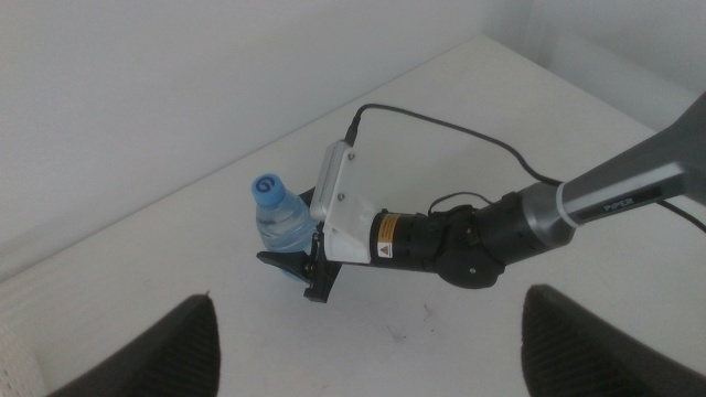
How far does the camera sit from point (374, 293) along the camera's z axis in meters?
0.602

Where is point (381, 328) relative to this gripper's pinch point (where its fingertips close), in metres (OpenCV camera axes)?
(0.029, 0.117, 0.454)

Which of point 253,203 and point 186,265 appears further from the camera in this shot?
point 253,203

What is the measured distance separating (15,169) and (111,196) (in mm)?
123

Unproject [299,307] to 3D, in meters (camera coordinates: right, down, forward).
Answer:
(-0.063, 0.130, 0.596)

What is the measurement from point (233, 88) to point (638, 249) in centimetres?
55.9

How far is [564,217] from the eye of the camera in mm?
383

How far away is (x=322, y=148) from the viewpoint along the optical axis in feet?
2.529

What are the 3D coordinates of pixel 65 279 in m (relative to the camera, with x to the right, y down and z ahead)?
(-0.365, 0.103, 0.640)

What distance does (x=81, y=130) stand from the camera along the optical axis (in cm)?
58.0

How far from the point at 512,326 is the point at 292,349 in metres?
0.249

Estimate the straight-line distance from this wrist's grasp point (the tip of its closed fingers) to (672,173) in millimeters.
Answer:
284

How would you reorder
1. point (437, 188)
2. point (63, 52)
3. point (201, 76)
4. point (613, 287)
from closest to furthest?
point (63, 52) < point (613, 287) < point (201, 76) < point (437, 188)

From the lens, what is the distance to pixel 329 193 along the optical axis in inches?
18.47

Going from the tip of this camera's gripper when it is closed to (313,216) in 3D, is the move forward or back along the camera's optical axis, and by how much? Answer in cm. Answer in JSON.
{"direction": "forward", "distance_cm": 35.5}

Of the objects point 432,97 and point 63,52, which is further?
point 432,97

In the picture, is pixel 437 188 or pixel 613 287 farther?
pixel 437 188

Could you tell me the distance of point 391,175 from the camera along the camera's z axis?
0.725 metres

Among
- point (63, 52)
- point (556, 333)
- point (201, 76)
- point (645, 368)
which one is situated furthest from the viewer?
point (201, 76)

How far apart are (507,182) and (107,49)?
52.4 cm

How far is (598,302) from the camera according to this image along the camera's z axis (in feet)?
1.895

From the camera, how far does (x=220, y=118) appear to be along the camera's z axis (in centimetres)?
69.5

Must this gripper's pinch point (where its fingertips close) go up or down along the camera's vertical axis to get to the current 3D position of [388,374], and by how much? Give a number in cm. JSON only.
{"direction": "down", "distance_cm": 15.8}

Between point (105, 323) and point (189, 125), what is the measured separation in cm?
26.8

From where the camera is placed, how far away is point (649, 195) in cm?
33.5

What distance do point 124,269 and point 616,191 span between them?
1.868ft

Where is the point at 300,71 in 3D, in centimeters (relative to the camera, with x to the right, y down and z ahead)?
(-7.6, -18.7, 73.4)
